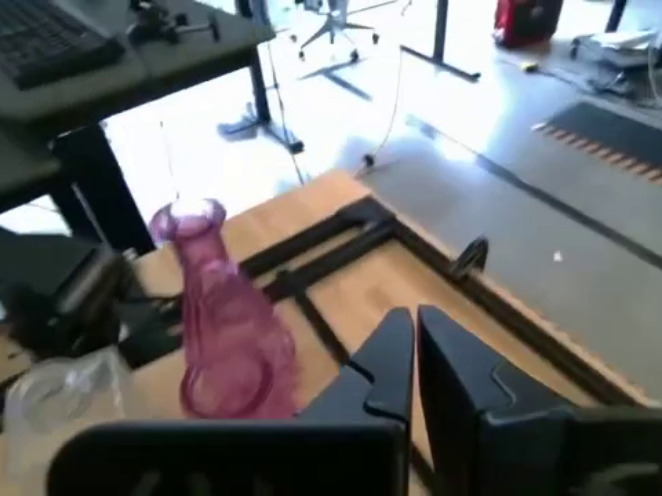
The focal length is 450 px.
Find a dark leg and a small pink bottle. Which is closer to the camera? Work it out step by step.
Dark leg: at (83, 152), depth ≈ 67.1 cm
Small pink bottle: at (240, 376), depth ≈ 22.1 cm
Comparison: 22.1 < 67.1
Answer: small pink bottle
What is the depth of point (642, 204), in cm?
201.6
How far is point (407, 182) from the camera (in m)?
2.19
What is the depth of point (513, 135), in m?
2.47
